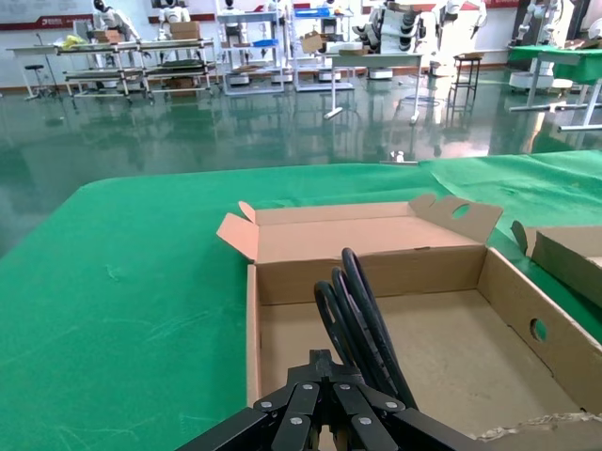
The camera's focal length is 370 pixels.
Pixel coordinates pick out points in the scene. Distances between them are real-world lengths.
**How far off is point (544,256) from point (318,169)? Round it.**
Roughly 17 inches.

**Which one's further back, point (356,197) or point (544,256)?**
Point (356,197).

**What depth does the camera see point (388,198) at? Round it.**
Roughly 24 inches.

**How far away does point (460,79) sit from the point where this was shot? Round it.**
Roughly 186 inches.

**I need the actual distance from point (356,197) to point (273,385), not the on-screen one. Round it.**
Roughly 15 inches.

